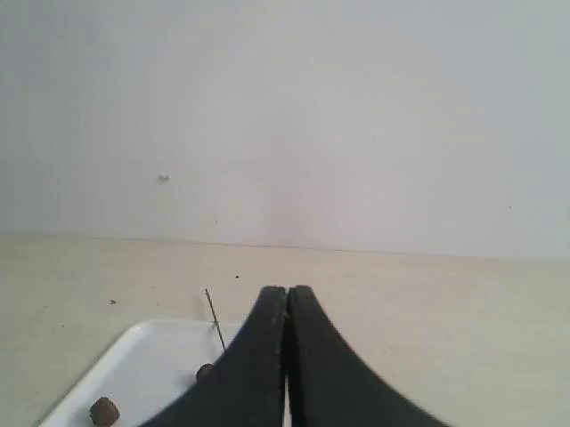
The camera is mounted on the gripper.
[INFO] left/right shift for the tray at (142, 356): left 148 millimeters
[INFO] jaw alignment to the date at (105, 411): left 154 millimeters, down 235 millimeters
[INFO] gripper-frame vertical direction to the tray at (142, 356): down
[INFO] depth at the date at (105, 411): 385 millimeters
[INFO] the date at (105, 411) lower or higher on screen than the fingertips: lower
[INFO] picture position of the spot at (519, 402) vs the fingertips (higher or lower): lower
